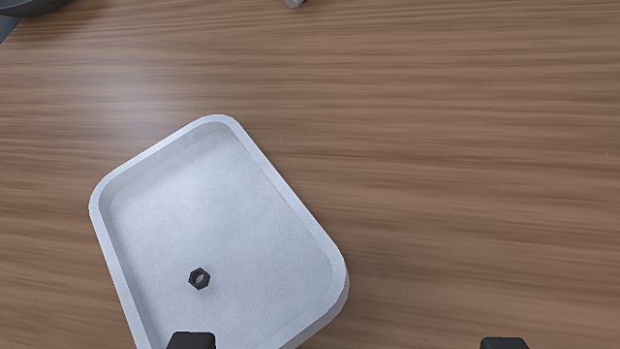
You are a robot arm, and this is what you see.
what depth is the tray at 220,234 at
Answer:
Approx. 241 mm.
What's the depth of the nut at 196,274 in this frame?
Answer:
Approx. 227 mm.
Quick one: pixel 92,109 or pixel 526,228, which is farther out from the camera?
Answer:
Pixel 92,109.
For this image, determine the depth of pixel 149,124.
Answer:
Approx. 311 mm.
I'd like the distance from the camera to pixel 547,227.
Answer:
Approx. 208 mm.
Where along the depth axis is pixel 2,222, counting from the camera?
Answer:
Approx. 286 mm.
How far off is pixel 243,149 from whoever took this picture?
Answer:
Approx. 274 mm.
